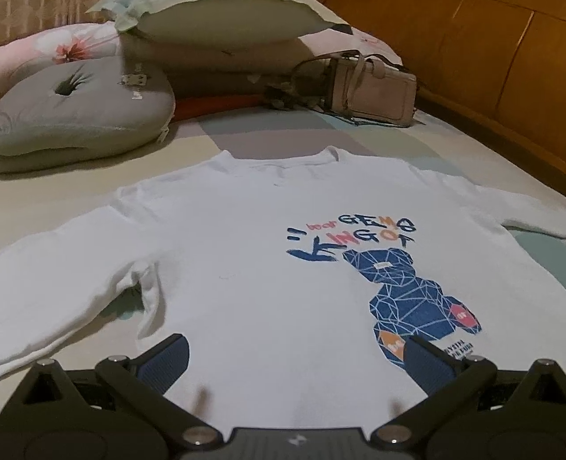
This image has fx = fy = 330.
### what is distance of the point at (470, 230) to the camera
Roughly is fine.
35 centimetres

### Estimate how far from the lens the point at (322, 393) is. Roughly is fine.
17 centimetres

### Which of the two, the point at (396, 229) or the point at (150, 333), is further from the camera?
The point at (396, 229)

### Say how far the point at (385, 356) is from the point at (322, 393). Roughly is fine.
5 centimetres

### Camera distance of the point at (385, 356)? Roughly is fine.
20 centimetres

